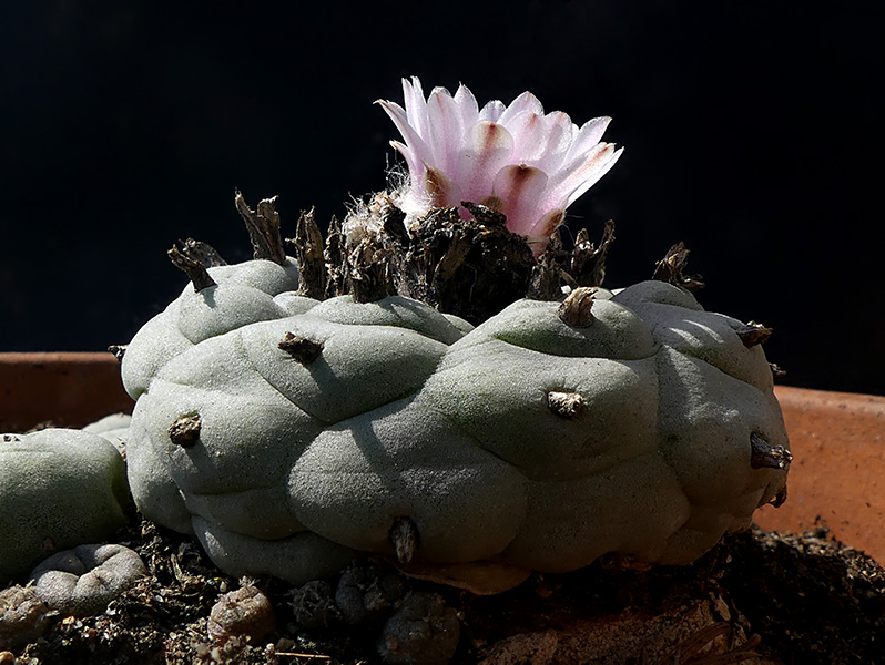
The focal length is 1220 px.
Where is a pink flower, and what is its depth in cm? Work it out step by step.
Position in the image: (496, 156)
Endpoints: (392, 141), (598, 178)
Size in pixels = √((598 - 392)² + (178 - 141)²) = 209 px
Physical size ≈ 2.3 cm
Distance = focal length · physical size / size in pixels = 1220 · 2.3 / 209 = 13.4 cm
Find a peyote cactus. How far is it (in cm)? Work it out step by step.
Position in the image: (449, 395)
Endpoints: (128, 384), (771, 389)
Size in pixels = √((771 - 128)² + (389 - 384)²) = 643 px
Physical size ≈ 6.2 cm
Distance = focal length · physical size / size in pixels = 1220 · 6.2 / 643 = 11.8 cm
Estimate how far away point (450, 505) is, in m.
0.111
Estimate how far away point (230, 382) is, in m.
0.118
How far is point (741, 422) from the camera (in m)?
0.120
